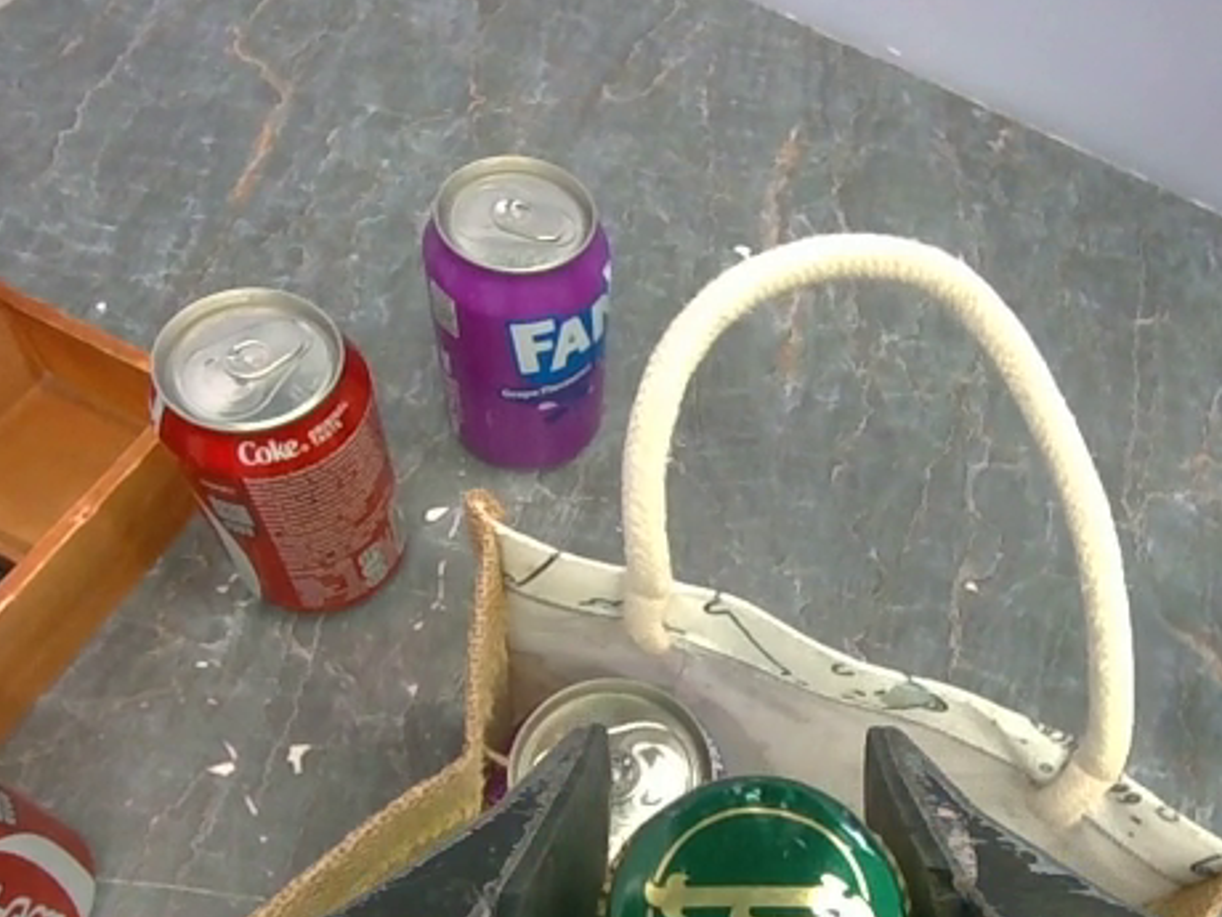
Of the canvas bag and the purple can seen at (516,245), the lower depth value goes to the canvas bag.
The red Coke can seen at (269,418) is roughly 6.2 centimeters across.
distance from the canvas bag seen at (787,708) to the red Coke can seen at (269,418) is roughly 17.3 centimeters
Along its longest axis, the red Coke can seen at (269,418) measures 11.6 centimeters.
